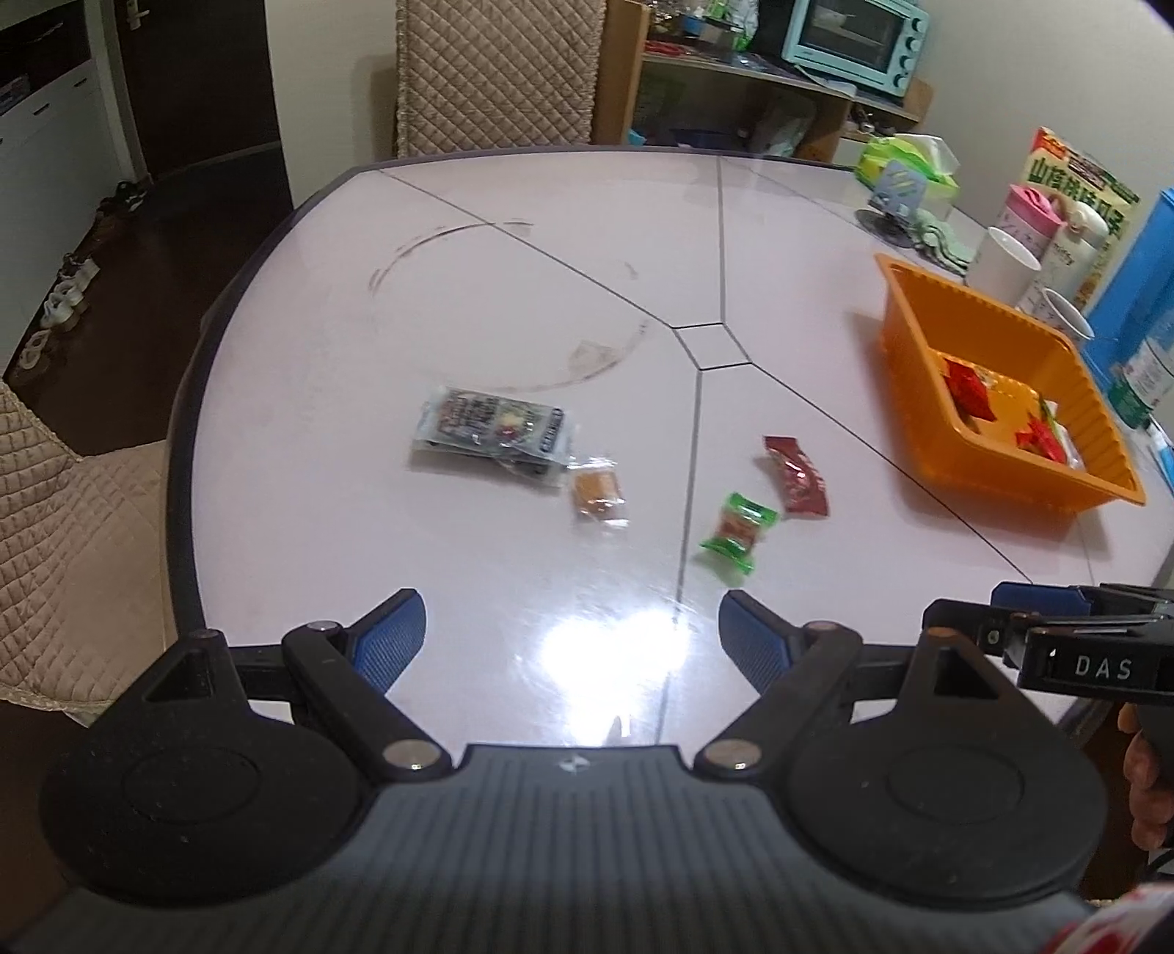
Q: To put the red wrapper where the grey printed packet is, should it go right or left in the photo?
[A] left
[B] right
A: A
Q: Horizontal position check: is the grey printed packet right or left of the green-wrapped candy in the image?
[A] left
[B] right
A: A
